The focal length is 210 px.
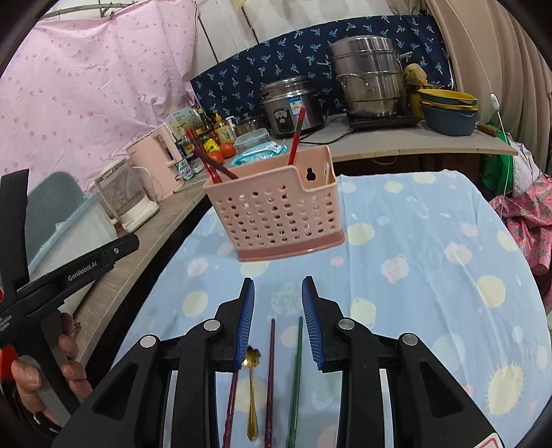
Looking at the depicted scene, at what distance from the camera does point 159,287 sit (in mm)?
371

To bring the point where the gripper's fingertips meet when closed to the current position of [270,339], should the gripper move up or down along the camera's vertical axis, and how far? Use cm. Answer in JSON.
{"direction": "down", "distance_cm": 9.5}

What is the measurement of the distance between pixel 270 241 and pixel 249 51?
1.09m

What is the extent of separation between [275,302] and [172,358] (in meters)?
0.22

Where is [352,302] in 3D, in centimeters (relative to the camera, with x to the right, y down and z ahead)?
(9.2, 8.7, 24.3)

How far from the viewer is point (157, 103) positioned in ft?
2.75

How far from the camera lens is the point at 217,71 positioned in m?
0.93

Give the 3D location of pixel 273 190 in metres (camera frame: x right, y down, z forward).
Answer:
(-0.005, -0.054, 0.277)

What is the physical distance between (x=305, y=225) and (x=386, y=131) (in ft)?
1.89

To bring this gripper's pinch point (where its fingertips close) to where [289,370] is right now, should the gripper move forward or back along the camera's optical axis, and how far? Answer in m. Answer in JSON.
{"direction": "forward", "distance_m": 0.071}

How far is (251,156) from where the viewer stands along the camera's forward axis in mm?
690

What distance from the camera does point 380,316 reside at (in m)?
0.21

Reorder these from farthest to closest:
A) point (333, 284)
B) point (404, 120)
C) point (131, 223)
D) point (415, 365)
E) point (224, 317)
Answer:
point (404, 120) → point (131, 223) → point (333, 284) → point (224, 317) → point (415, 365)

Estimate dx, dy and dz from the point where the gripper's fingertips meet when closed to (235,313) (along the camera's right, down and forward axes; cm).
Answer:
(-2.0, 0.0, -4.1)

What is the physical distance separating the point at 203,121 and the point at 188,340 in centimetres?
119.9

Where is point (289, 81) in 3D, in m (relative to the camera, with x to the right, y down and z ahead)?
(0.047, -0.603, 0.704)

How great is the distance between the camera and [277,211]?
0.30m

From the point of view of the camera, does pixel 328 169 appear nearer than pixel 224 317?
No

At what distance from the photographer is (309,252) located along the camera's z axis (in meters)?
0.33

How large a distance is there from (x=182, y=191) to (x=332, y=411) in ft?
2.38

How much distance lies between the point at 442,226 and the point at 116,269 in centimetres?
68.5

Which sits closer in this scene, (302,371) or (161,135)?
(302,371)

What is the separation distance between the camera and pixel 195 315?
29.7 centimetres

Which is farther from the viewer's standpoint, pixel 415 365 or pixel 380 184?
pixel 380 184

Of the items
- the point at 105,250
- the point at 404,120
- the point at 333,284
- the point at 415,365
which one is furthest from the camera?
the point at 404,120

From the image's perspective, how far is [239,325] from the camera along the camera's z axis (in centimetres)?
8.2

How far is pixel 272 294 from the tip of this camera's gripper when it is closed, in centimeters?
17.0
